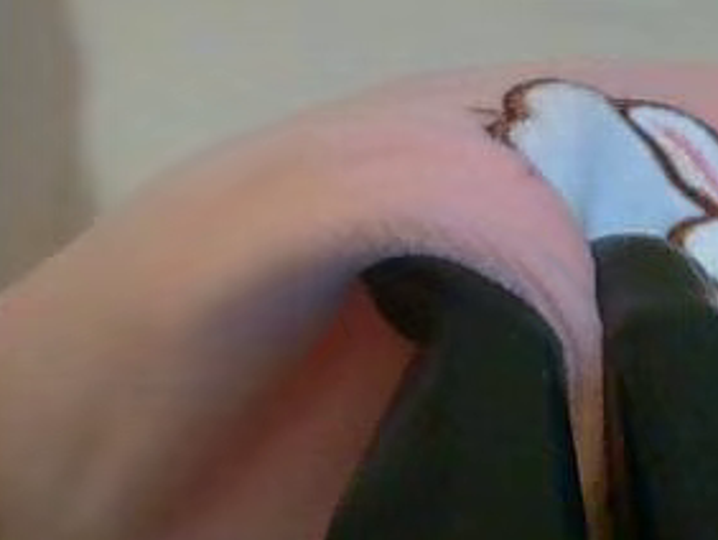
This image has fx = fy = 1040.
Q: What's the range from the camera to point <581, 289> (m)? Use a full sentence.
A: The image puts point <581, 289> at a depth of 0.077 m.
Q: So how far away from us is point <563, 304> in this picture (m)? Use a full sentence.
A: The image puts point <563, 304> at a depth of 0.076 m.
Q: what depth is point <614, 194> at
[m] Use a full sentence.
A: The depth at point <614, 194> is 0.112 m.
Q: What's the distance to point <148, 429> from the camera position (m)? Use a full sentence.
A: The distance between the lens and point <148, 429> is 0.102 m.
